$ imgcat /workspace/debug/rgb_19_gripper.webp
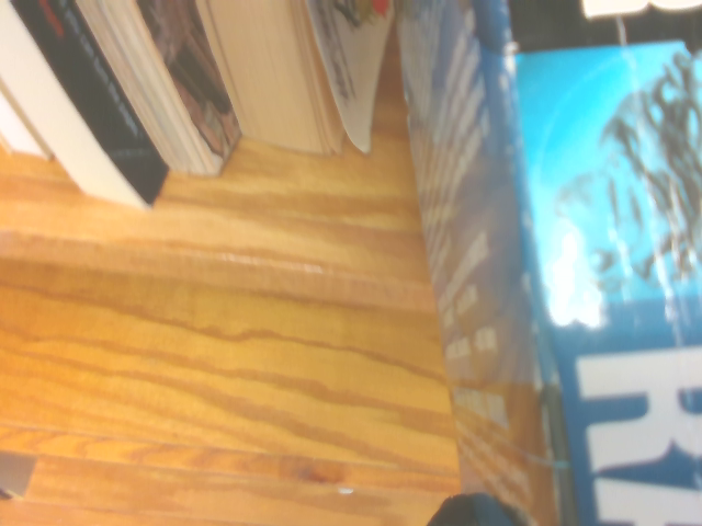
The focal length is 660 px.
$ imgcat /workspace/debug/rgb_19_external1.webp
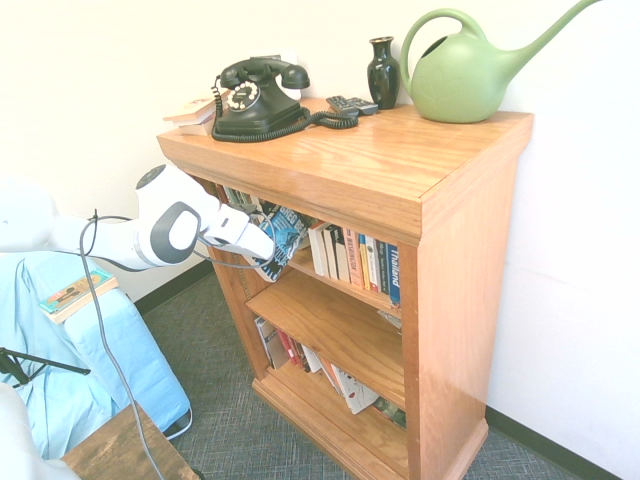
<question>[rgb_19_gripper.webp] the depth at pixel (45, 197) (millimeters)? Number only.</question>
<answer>177</answer>
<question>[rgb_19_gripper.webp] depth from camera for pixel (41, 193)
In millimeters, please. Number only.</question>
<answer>178</answer>
